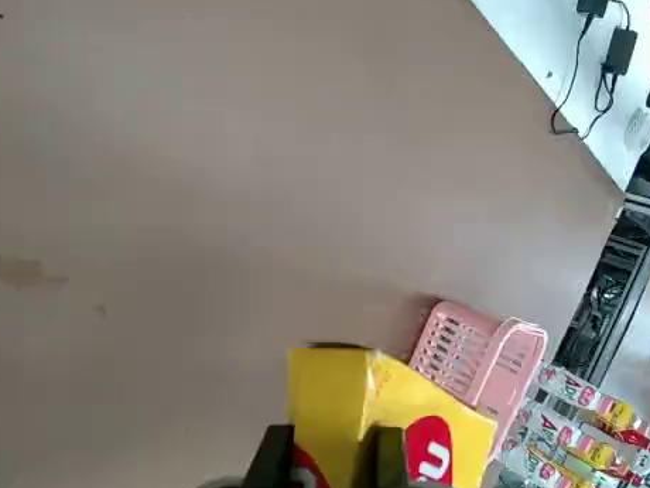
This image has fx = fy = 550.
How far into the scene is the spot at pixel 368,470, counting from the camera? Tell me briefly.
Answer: It's about 0.140 m away.
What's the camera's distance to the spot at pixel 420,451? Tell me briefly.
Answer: About 0.164 m.
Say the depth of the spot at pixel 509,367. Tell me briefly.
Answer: The camera is 0.965 m from the spot at pixel 509,367.
